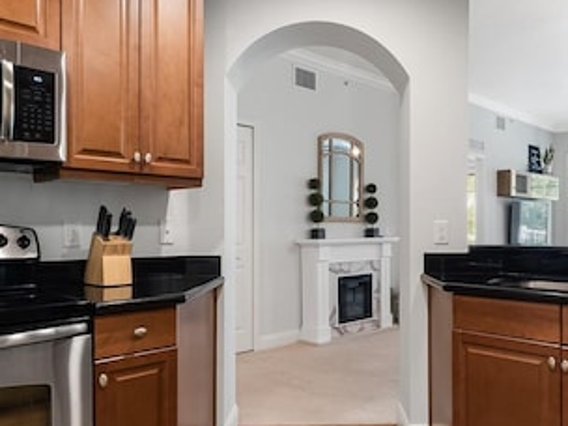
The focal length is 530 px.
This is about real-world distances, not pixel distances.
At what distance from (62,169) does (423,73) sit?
5.94 ft

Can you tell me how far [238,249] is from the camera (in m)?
5.05

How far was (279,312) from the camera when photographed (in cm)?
535

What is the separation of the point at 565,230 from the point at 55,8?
8.35 metres

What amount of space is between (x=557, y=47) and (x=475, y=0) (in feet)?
4.95

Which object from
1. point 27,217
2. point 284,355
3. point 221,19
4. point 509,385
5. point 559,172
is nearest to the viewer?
point 509,385

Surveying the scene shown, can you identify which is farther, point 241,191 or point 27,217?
point 241,191

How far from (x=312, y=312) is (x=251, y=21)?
330 cm

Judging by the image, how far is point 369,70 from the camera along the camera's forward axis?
5.99 metres

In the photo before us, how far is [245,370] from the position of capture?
4.43 metres

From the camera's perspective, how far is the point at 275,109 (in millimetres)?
5367

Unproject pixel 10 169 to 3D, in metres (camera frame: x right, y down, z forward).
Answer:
(-1.07, -0.17, 2.32)

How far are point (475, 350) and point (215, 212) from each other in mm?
1504

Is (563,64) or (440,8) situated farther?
(563,64)

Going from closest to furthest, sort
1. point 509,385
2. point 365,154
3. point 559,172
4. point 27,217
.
point 509,385
point 27,217
point 365,154
point 559,172

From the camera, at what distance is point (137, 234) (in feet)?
9.11

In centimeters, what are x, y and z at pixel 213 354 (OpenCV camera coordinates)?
(-34, 73, 276)

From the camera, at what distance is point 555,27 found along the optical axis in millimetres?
4404

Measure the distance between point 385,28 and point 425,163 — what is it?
75cm

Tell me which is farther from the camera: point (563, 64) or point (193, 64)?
point (563, 64)

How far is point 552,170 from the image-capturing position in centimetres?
847

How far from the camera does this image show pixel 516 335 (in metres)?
1.99

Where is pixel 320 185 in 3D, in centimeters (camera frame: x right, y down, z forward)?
(43, -28, 570)
